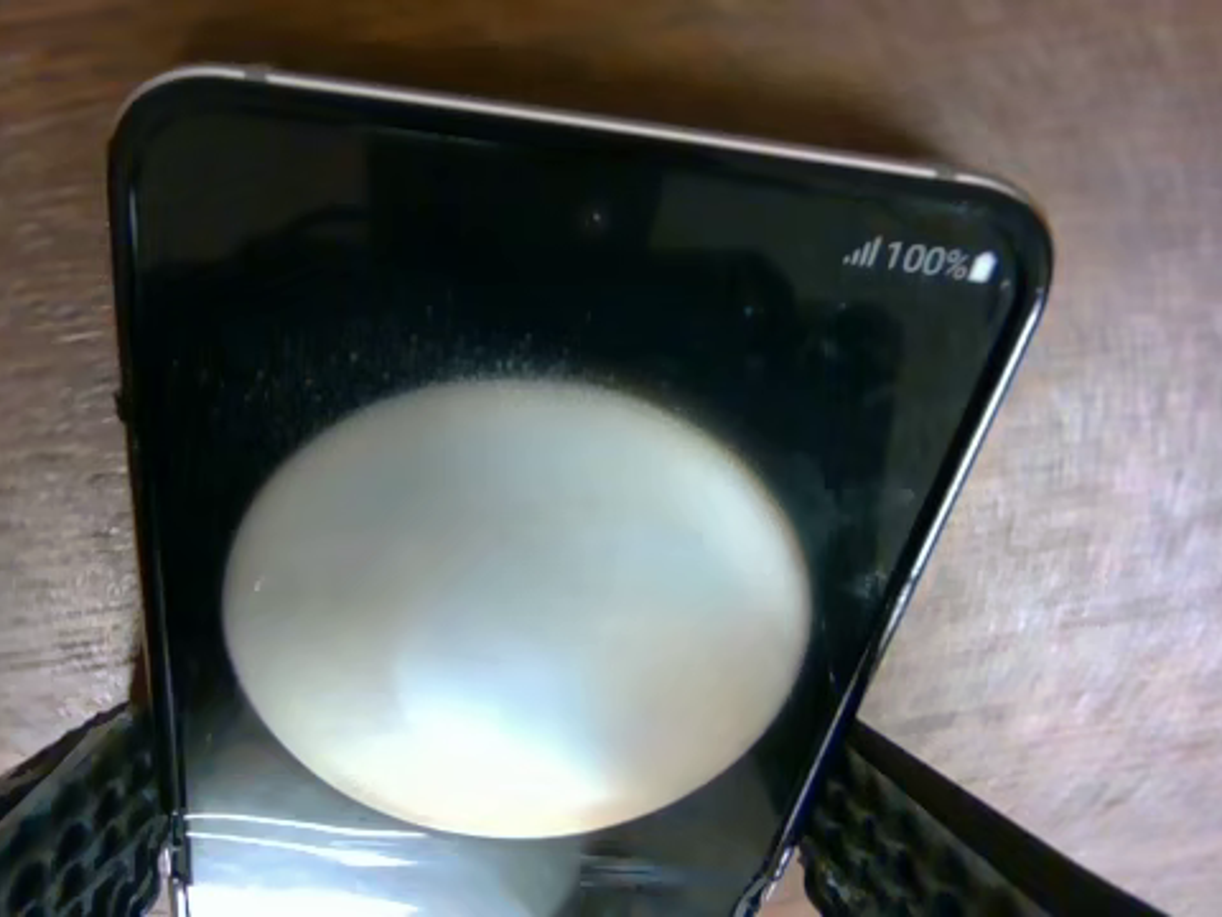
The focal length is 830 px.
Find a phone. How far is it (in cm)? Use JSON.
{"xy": [388, 243], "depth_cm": 6.6}
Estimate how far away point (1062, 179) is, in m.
0.068
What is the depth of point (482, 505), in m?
0.074
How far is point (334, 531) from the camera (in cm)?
7.5
